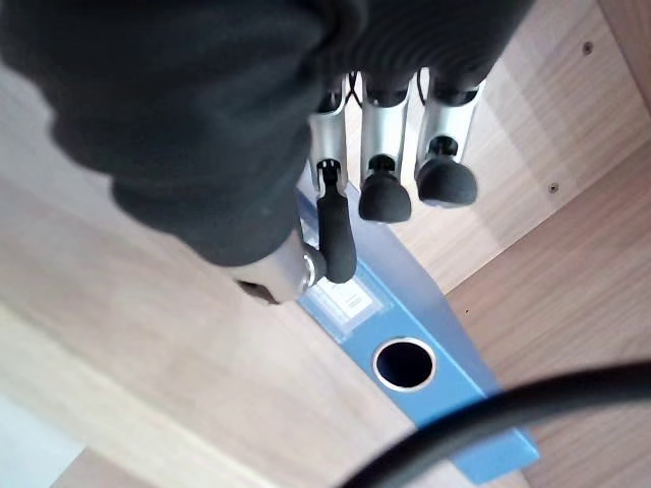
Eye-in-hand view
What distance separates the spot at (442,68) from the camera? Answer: 2.4 inches
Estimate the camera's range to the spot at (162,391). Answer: 3.5 inches
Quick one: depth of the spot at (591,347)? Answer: 11.2 inches
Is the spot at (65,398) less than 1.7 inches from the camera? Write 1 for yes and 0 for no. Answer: 0
